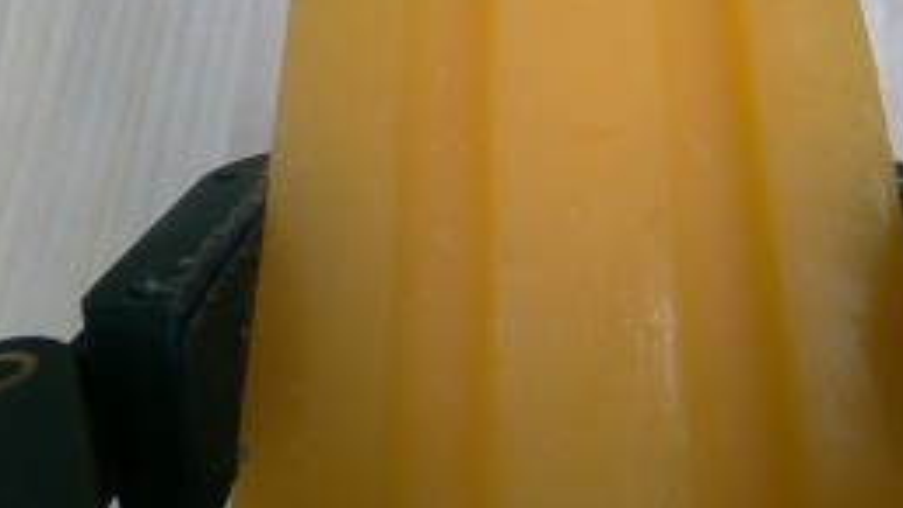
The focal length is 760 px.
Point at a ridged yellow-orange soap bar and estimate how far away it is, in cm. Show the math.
Position in the image: (589, 369)
Edge pixels: (267, 229), (901, 229)
Span in pixels = 901 − 267 = 634 px
True span ≈ 6.6 cm
Depth = focal length × true span ÷ span in pixels = 760 × 6.6 ÷ 634 = 7.9 cm
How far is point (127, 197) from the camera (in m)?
0.182
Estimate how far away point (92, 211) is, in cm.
18.2
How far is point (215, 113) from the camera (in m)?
0.186
